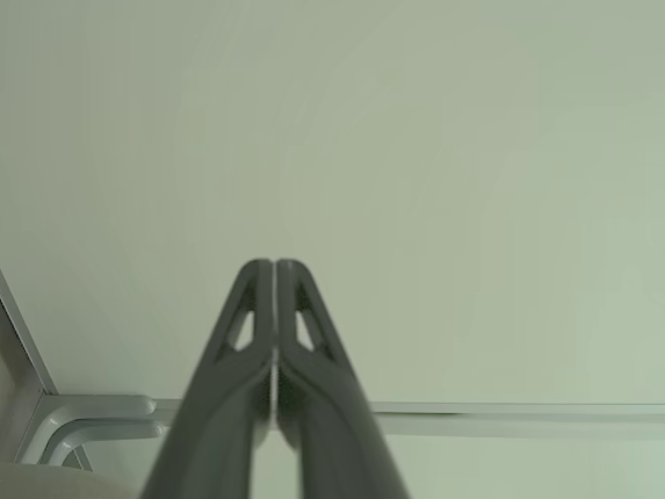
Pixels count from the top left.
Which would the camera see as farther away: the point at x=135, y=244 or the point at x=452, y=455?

point at x=452, y=455

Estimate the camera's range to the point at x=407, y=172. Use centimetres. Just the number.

63.0

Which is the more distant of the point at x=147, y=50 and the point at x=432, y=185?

point at x=432, y=185

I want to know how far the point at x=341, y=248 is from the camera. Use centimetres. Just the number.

69.4

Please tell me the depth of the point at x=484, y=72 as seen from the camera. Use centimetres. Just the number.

56.2

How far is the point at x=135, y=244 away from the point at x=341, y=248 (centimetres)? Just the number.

25.7

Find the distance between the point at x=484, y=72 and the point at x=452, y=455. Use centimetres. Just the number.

63.5

